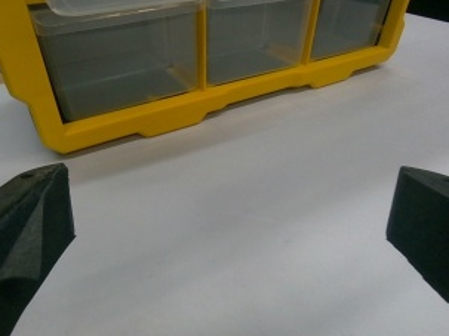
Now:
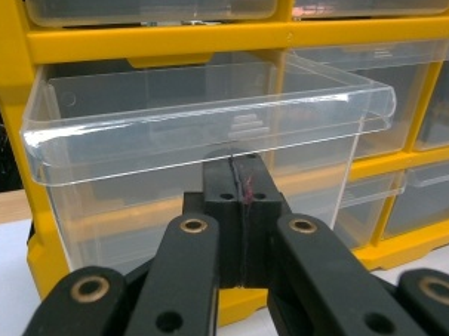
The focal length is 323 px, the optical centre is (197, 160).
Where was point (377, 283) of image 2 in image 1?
on the gripper
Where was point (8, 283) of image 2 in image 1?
out of view
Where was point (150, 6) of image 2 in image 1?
out of view
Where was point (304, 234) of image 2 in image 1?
on the gripper
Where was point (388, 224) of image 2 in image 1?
[315, 44]
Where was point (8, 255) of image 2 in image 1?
out of view
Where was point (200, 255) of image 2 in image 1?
on the gripper
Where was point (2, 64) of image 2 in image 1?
out of view
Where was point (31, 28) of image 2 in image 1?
out of view
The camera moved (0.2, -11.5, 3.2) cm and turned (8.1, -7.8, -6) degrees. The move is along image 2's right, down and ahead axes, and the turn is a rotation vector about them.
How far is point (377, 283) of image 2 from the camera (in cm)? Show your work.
Same point in image 1: it moves with the camera, so can't triangulate
Estimated depth ≈ 5.6 cm
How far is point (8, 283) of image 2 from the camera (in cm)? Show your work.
Same point in image 1: out of view, so can't triangulate
Estimated depth ≈ 28.2 cm
